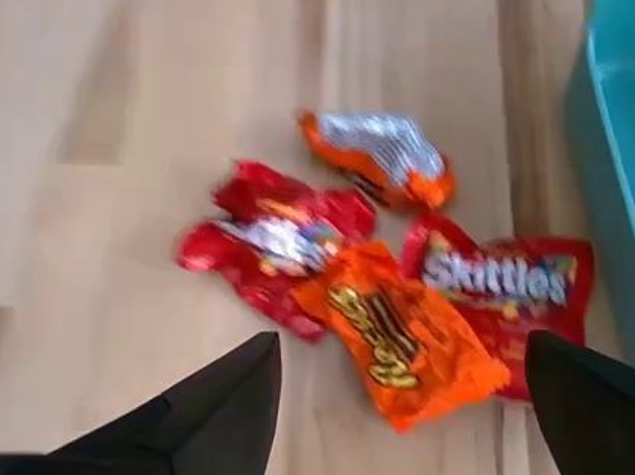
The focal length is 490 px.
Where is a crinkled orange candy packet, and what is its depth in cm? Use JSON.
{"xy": [430, 371], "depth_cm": 17.7}
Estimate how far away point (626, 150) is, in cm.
22.4
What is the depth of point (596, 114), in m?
0.180
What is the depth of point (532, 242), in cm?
20.4
